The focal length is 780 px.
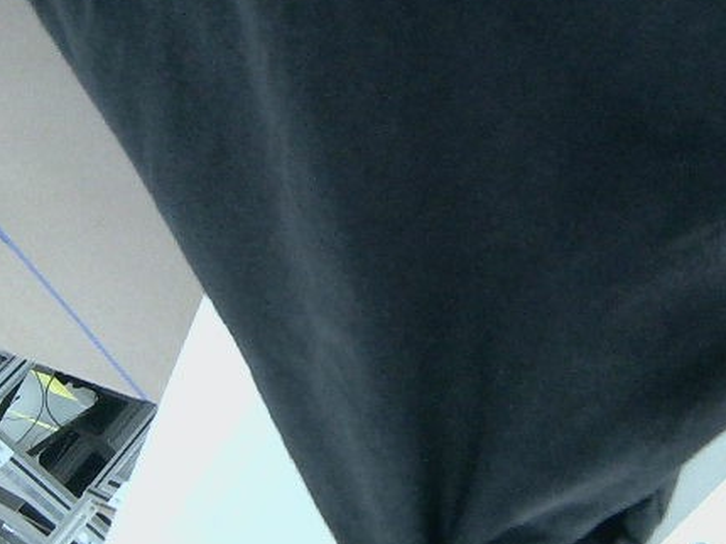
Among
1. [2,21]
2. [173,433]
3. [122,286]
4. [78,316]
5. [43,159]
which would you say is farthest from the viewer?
[78,316]

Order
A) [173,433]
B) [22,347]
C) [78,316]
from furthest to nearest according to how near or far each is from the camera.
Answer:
[22,347] → [78,316] → [173,433]

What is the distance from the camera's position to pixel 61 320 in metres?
0.657

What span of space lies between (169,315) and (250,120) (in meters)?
0.355

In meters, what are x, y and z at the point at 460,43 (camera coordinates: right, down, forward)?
(0.020, -0.048, 0.161)

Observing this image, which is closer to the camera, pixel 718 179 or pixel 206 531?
pixel 718 179

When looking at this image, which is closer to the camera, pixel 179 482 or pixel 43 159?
pixel 179 482

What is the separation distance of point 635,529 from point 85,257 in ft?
1.433

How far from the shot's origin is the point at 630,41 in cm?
15.3

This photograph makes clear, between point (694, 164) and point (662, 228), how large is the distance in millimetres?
15

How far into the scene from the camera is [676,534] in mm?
225

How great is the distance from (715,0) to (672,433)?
3.56 inches

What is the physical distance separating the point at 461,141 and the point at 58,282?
0.494 metres

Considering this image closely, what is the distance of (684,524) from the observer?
225 mm

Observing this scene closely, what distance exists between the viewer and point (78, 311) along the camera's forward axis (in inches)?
24.30

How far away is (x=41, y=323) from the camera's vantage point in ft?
2.285

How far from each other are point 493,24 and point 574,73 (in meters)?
0.020

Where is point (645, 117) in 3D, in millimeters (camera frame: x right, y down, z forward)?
(58, -32, 157)

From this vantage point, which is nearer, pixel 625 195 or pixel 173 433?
pixel 625 195

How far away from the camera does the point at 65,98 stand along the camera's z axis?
383mm

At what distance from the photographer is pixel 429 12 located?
16.1 centimetres

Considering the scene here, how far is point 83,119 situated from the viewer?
0.389 m

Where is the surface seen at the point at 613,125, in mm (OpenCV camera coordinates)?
(52, -30, 159)
